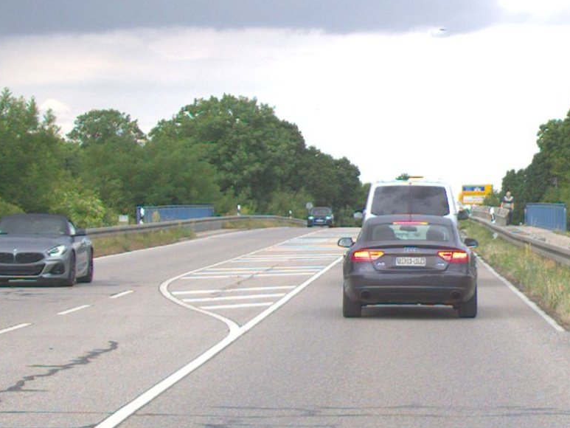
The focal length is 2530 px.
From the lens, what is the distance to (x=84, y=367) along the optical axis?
23.4m

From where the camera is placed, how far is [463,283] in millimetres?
33065

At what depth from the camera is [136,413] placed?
17966 millimetres

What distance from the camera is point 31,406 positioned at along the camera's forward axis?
18651mm

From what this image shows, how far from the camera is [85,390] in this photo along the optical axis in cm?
2033

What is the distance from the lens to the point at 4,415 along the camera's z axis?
59.1 ft

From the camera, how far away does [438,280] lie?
33102 mm

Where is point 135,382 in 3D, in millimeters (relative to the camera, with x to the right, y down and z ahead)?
(-1255, 1407, 21345)

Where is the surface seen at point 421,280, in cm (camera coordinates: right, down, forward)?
(179, 86, 3310)

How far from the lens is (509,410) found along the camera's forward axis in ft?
61.0

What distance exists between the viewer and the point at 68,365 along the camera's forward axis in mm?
23329
